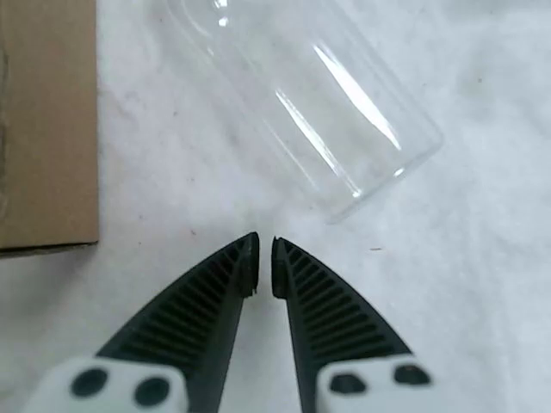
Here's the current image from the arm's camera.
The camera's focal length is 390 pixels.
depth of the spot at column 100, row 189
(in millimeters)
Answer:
168 millimeters
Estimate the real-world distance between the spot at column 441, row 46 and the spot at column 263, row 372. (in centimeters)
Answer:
15.0 centimeters
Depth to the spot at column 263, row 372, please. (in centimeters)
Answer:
16.2 centimeters
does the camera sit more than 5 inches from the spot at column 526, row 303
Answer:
yes
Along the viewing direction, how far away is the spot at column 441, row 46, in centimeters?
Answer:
15.7 centimeters
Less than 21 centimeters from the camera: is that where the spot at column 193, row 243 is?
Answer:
yes
